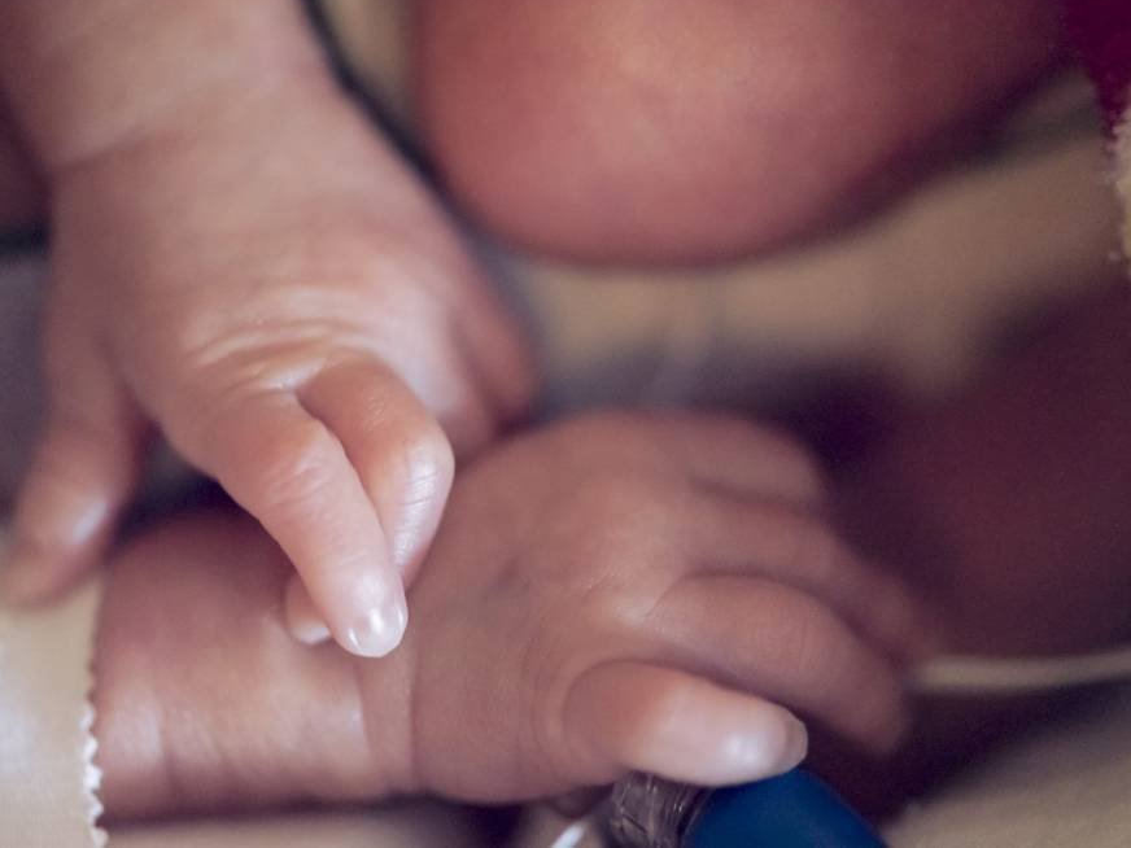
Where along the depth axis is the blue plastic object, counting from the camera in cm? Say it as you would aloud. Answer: fifteen centimetres
